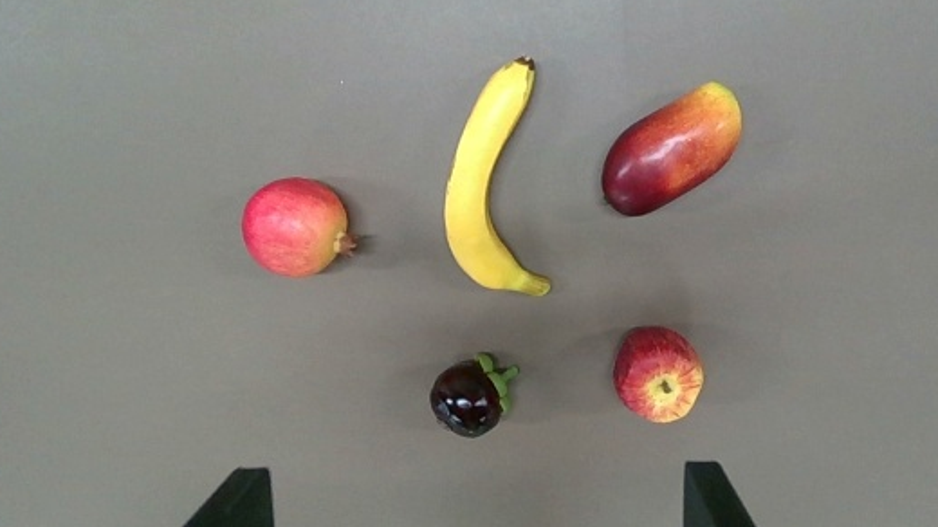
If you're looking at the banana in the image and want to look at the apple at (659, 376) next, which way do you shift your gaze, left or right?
right
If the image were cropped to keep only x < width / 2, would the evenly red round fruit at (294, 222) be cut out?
no
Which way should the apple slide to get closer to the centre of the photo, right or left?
left
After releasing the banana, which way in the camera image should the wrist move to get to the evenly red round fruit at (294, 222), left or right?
left
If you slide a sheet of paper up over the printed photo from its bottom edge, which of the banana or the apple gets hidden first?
the apple
